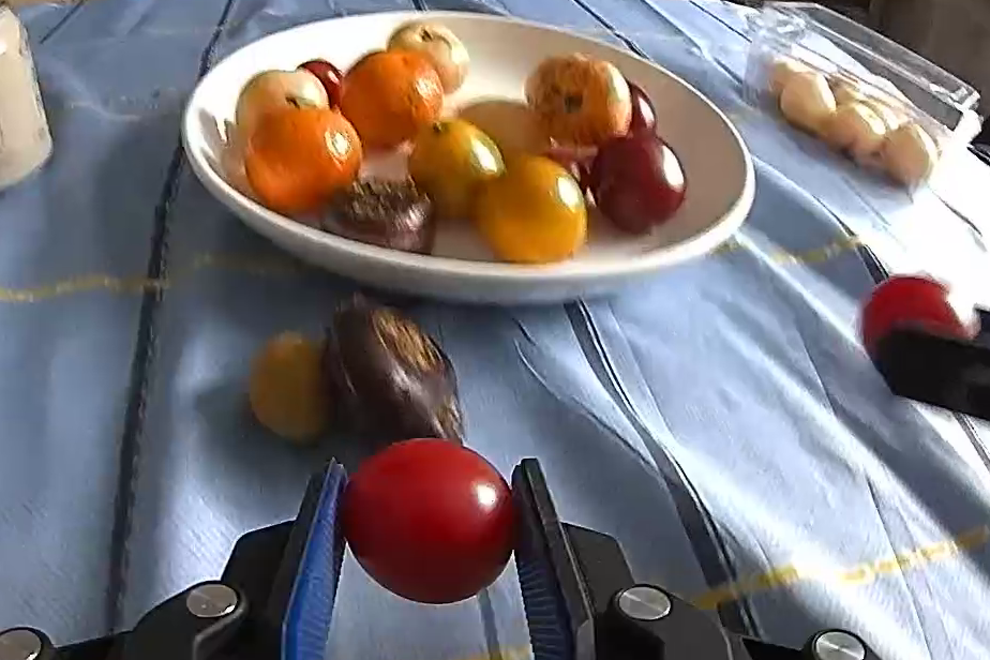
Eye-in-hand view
Hey, quick question: would the red fruit at (429, 516) be narrow enough for the gripper if the fingers open to 1 cm? Return JSON.
=> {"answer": false}
The big yellow-orange fruit at (530, 216) is where the white bowl at (507, 47) needs to go. Does it have to move closer to the camera or farther from the camera? Return JSON.
=> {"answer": "closer"}
Where is the white bowl at (507, 47) vertically in the frame compared to the big yellow-orange fruit at (530, 216), up or down? Return JSON.
=> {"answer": "up"}
Which direction on screen, down or up, brings the red fruit at (429, 516) to the white bowl at (507, 47)? Return JSON.
=> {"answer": "up"}
